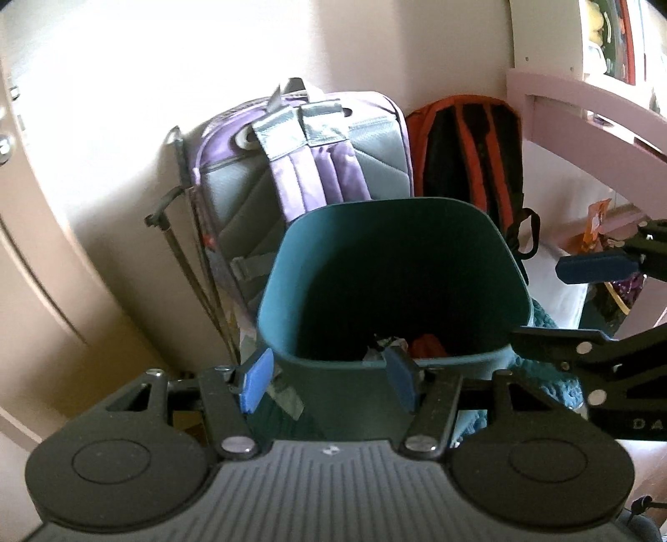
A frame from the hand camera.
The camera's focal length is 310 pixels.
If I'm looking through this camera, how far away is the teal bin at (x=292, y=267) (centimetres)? 34.3 centimetres
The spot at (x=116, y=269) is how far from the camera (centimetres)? 60.3 centimetres
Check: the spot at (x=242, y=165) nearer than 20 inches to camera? yes
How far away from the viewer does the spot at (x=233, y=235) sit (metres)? 0.407 metres
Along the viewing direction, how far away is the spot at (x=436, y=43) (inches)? 18.0 inches
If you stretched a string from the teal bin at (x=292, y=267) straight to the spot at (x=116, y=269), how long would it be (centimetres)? 52.7 centimetres
